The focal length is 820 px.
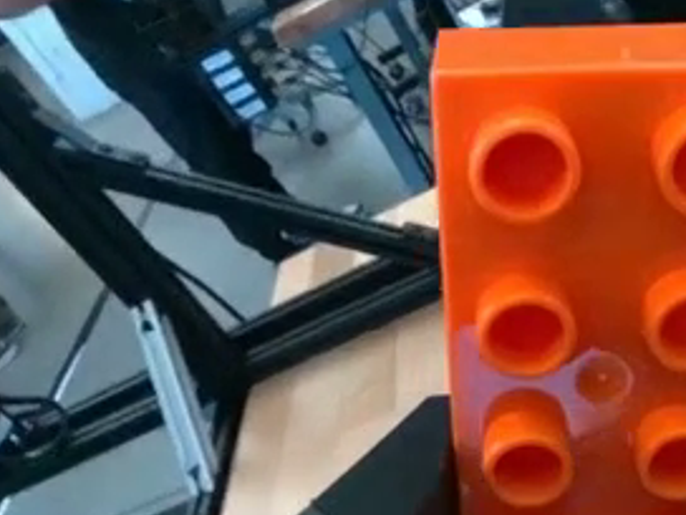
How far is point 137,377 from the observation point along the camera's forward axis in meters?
0.77

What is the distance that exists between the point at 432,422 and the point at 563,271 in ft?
0.09

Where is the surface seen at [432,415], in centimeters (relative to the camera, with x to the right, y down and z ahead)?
(1.1, 1.8, 9.5)

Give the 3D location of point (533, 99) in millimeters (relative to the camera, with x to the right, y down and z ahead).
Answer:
(17, -14, 70)

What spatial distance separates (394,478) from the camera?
0.255 ft

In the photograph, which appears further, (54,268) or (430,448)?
(54,268)

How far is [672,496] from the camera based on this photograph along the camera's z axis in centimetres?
7.9

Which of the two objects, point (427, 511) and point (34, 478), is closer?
point (427, 511)

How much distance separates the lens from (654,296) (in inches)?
2.88

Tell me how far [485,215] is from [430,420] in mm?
29

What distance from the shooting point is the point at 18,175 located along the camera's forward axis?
616mm

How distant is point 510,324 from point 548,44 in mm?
27

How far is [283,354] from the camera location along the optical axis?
0.69 m

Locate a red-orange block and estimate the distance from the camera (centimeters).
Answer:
[611, 301], 7.5 centimeters

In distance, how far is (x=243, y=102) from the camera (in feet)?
6.64

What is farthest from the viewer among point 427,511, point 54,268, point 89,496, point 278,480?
point 54,268

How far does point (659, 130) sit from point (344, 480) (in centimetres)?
4.4

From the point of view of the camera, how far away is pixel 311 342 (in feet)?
2.22
